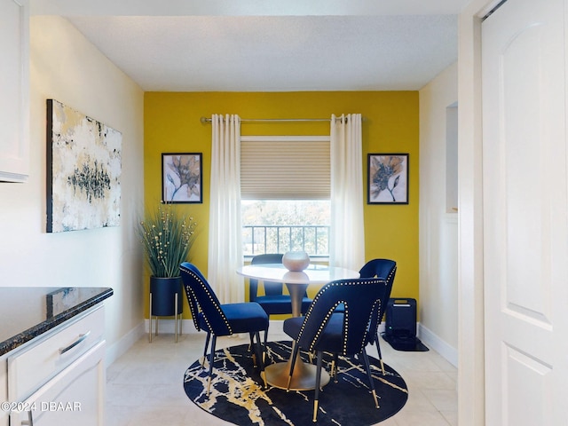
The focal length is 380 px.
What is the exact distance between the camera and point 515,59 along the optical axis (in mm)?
1430

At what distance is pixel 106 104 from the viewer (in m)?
3.29

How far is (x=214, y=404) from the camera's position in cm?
259

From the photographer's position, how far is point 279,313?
354 cm

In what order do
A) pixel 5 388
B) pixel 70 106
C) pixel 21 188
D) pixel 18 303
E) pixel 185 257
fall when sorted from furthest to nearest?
pixel 185 257, pixel 70 106, pixel 21 188, pixel 18 303, pixel 5 388

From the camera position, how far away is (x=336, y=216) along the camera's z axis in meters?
4.16

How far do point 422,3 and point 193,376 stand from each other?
9.69ft

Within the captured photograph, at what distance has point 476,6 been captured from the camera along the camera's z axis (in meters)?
1.66

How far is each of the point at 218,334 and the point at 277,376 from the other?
616mm

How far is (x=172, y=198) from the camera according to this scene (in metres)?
4.25

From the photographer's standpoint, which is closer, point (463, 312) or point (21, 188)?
point (463, 312)

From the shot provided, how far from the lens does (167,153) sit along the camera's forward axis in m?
4.24

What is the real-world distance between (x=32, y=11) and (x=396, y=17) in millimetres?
2189

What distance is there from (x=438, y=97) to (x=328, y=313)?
2554mm

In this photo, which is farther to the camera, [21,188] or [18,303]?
[21,188]

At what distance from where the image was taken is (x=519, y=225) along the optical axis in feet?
4.62

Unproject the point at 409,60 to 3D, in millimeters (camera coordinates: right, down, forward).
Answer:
(1116, -1353, 3387)

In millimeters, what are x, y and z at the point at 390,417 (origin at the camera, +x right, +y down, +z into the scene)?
(682, 1315, 2449)

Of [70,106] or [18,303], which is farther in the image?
[70,106]

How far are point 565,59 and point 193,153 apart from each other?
358 centimetres

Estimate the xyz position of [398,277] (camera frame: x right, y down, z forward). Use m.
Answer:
(1.29, 0.72, 4.27)

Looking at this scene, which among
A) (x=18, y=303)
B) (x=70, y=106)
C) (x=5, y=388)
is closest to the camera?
(x=5, y=388)

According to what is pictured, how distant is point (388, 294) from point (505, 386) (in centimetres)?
149
